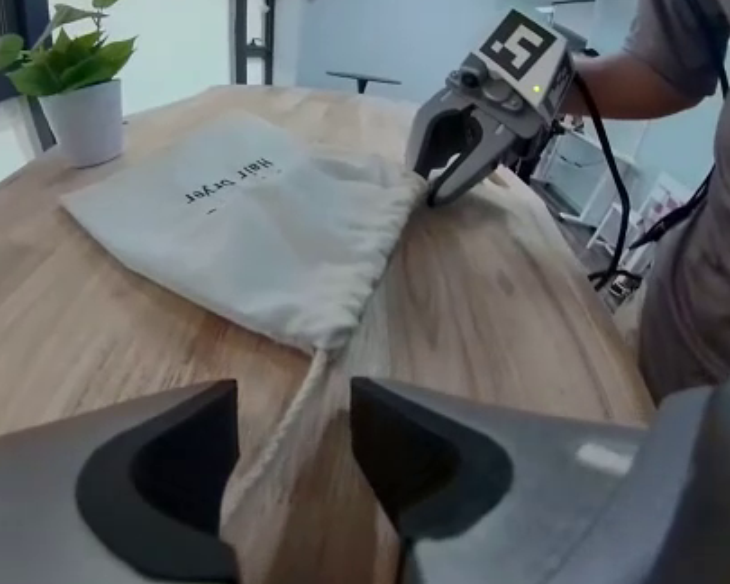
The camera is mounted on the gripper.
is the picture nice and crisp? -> not really, it's a bit soft and smeary, especially in the background.
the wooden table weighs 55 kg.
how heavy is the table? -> 55 kg
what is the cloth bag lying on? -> it's lying on a wooden table.
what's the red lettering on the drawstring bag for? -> the lettering on the bag is actually black, not red, and it reads "hair dryer".
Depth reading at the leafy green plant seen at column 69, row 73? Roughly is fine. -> ~11 centimetres
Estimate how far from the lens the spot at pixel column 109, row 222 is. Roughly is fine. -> ~14 centimetres
